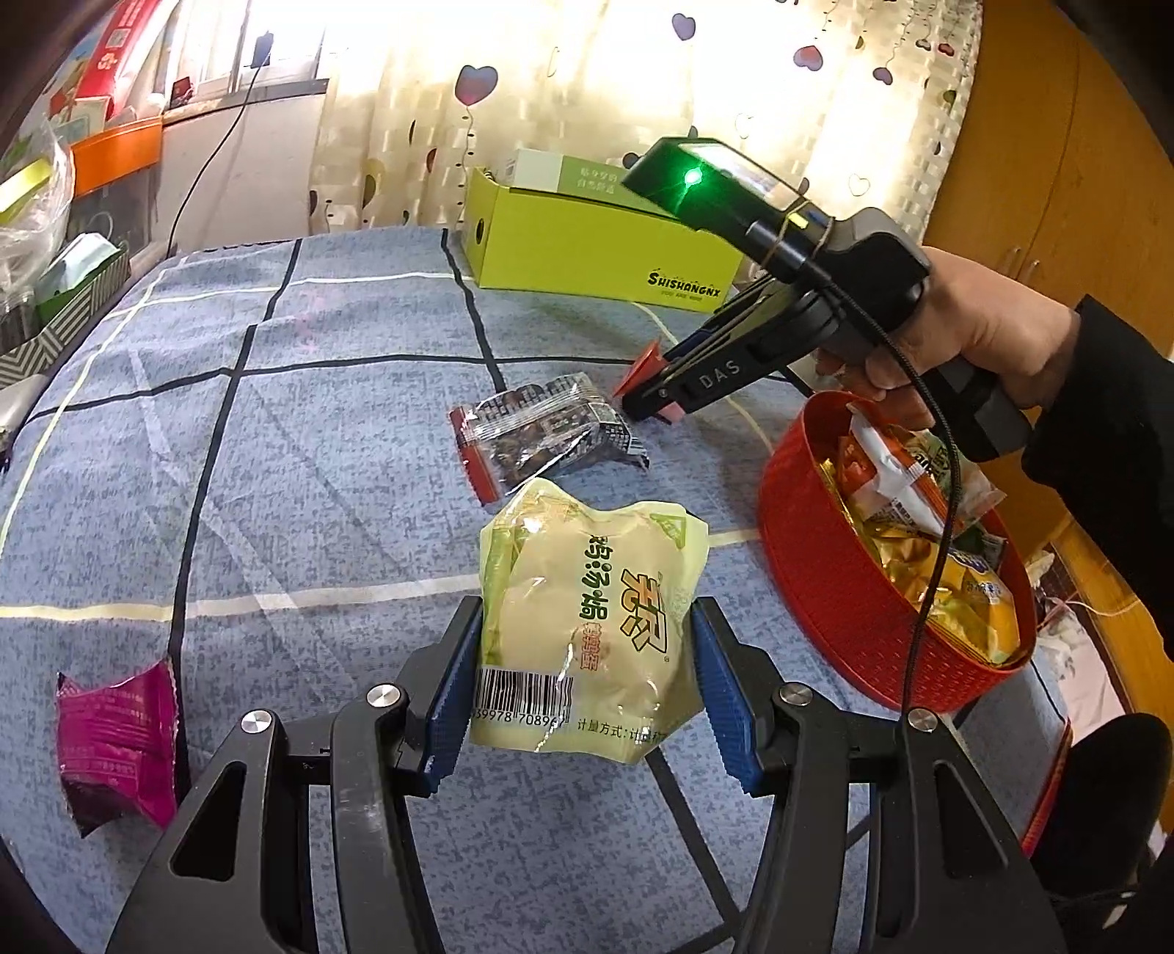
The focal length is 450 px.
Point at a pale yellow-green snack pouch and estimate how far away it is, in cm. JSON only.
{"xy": [588, 594], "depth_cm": 10.4}
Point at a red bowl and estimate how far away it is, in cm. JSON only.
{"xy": [845, 604], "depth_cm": 16.7}
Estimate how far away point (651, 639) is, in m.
0.100
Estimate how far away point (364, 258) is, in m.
0.357
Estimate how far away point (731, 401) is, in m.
0.319
